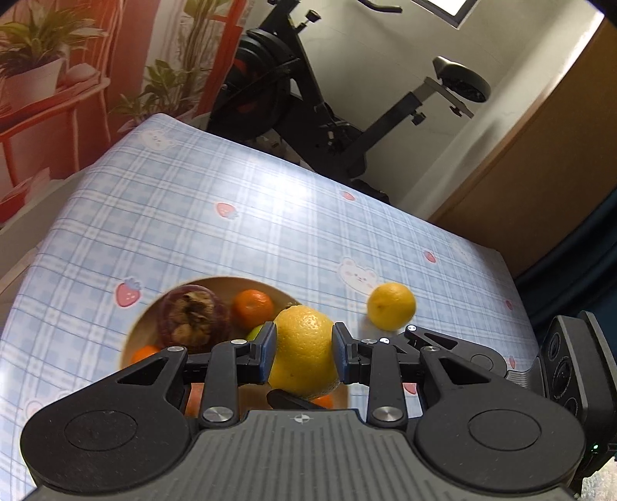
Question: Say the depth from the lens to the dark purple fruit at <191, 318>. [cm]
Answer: around 17.8 centimetres

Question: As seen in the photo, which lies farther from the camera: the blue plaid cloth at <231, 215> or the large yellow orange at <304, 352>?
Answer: the blue plaid cloth

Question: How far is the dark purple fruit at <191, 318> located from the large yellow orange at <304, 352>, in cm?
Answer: around 8.4 centimetres

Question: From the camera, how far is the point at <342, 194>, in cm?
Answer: around 45.8 centimetres

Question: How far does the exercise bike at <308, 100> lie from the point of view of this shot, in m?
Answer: around 0.950 metres

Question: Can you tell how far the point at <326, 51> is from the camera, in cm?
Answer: around 104.7 centimetres

